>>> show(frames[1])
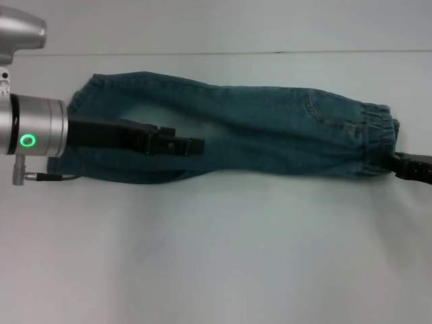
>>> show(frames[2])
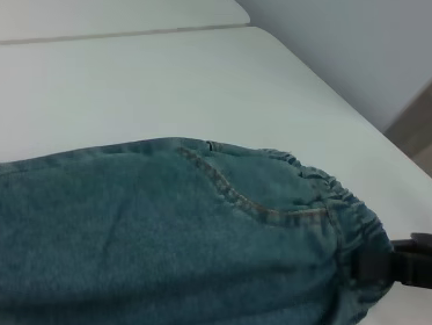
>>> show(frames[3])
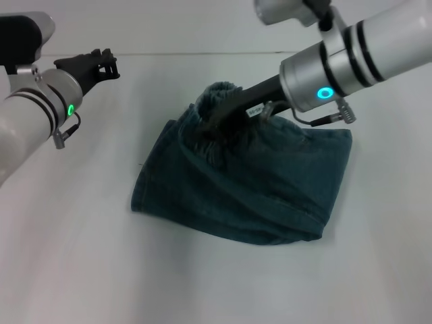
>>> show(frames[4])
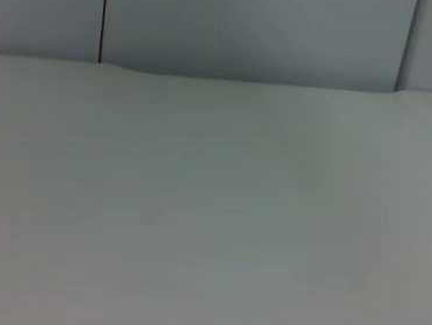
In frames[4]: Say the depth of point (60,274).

Roughly 43.6 cm.

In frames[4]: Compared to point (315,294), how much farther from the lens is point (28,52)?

Roughly 38.3 cm.

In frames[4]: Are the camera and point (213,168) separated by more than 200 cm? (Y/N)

N.

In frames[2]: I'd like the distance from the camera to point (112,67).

Roughly 55.0 cm.

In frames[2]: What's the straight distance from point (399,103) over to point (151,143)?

Roughly 42.0 cm.

